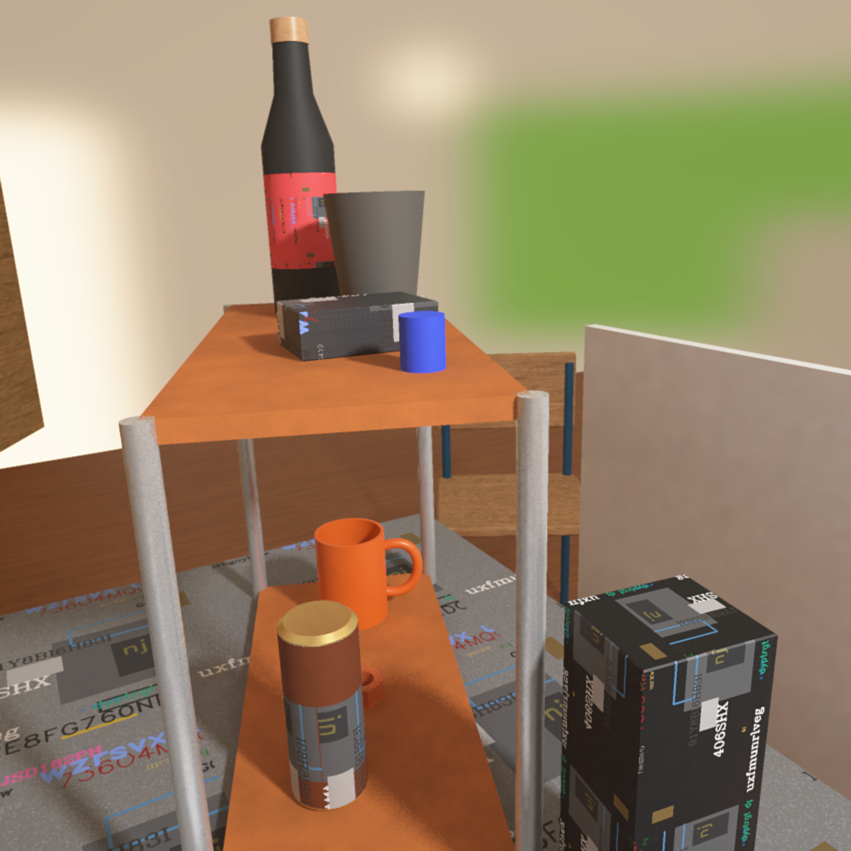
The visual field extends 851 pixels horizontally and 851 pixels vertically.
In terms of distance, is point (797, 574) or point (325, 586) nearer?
point (325, 586)

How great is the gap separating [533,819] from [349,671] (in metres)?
0.142

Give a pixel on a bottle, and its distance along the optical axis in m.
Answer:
(297, 172), 0.614 m

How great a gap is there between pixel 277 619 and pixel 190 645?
0.282 feet

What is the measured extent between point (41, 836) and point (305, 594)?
334 mm

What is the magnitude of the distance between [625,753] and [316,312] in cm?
28.9

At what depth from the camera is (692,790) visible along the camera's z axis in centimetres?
36.9

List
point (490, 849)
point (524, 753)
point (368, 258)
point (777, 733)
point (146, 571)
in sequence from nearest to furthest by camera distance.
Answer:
1. point (146, 571)
2. point (524, 753)
3. point (490, 849)
4. point (368, 258)
5. point (777, 733)

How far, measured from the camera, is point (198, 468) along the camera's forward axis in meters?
4.008

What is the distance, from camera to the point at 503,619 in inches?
30.43

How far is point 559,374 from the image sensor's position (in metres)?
2.338

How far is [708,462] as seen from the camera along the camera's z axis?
957 mm

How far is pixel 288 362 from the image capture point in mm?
463

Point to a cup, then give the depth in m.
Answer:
(376, 240), 0.540 m

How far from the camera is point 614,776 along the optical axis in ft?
1.221

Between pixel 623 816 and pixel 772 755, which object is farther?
pixel 772 755

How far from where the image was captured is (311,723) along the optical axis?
0.496m

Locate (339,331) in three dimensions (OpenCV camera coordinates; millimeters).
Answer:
(-52, -57, 466)

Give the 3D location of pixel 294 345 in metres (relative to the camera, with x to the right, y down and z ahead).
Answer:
(-0.081, -0.050, 0.475)
